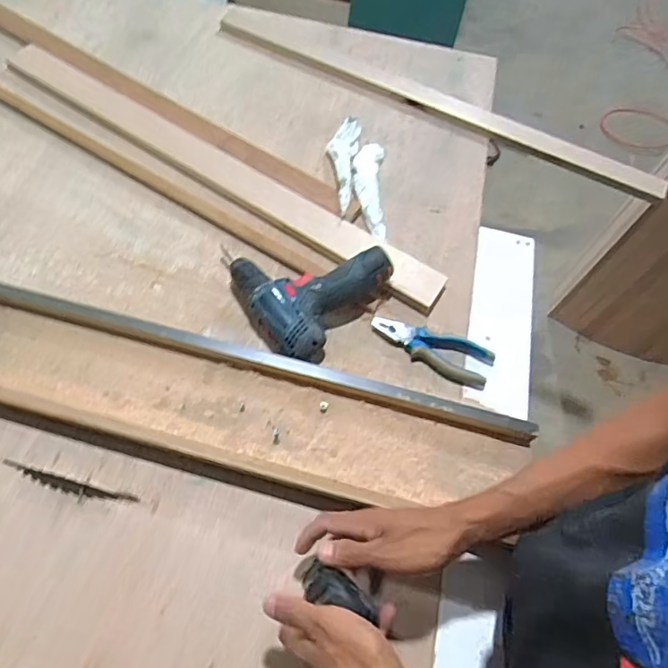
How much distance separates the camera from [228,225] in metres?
0.767

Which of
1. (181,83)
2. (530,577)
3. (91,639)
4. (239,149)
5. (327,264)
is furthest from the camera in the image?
(181,83)

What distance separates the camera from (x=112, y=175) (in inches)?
31.41

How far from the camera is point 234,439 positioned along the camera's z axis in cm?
62.0

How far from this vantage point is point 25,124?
82.0 cm

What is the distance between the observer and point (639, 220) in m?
1.289

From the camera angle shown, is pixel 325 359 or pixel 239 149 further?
pixel 239 149

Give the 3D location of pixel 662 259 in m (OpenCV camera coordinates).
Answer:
(0.817, -0.192, 1.359)

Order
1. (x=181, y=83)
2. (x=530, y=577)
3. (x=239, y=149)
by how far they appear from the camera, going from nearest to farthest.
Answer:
(x=530, y=577)
(x=239, y=149)
(x=181, y=83)

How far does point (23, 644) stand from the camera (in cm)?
52.3

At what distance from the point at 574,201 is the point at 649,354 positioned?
1.862 ft

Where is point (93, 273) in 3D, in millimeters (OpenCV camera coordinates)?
(-331, -85, 715)

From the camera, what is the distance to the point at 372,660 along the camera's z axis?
423mm

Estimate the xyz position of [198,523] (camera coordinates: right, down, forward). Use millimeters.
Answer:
(-150, 205, 596)

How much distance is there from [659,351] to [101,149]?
1.550 m

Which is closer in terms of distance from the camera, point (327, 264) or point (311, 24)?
point (327, 264)

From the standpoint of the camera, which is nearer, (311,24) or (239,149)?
(239,149)

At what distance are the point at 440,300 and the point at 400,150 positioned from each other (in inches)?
11.08

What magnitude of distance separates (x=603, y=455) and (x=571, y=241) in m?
1.446

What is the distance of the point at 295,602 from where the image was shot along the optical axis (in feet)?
1.542

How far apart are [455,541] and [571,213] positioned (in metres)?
1.672

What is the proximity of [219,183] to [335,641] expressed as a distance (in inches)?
24.13

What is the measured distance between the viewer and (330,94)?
913 mm
